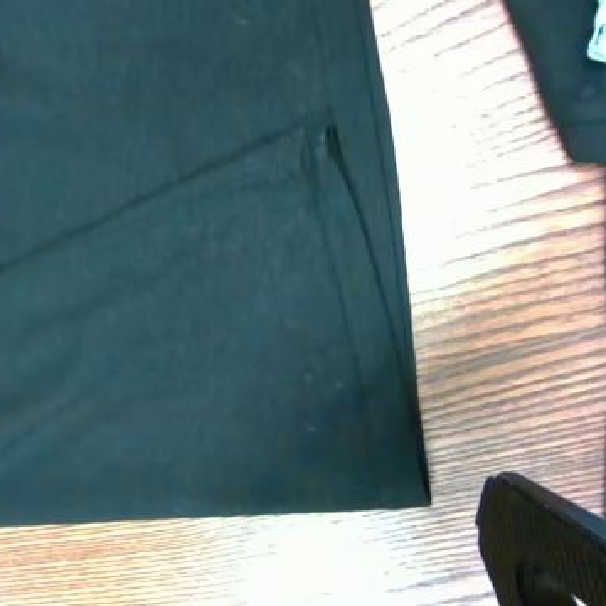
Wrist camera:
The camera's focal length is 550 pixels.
- Is the gripper going to be short of the black cloth at (49, 276) even after moving 0.1 m in the direction it points? True or false?
- True
- Advance the TCP 0.1 m along its approach direction: would it remain short of the black garment at (554, 24)? True or false?
- True
- Is the black garment at (554, 24) leftwards compared to the claw? True or false?
- False
- does the gripper need to shift right to line up with the black cloth at (49, 276)
True or false?
- False
- Find how much the black garment at (554, 24) is above or below the end effector axis, per the wrist camera. Answer in metres.
- Should be 0.081 m up.
